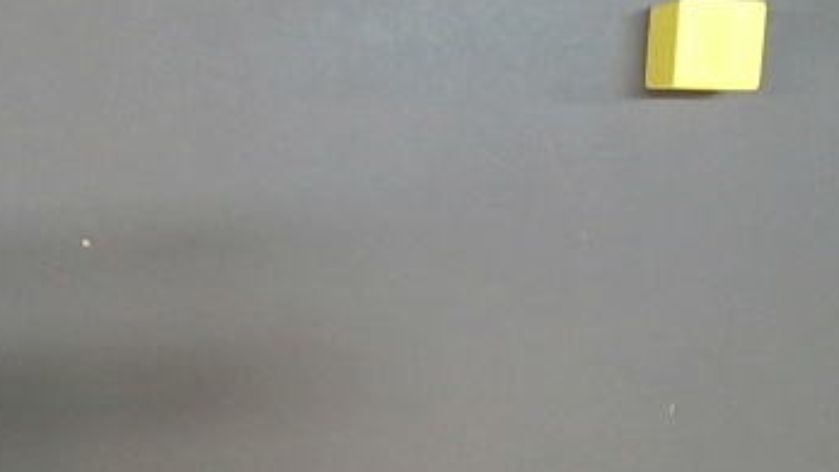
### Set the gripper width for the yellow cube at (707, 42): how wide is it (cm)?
6.2 cm

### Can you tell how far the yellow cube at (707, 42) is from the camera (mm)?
522 mm

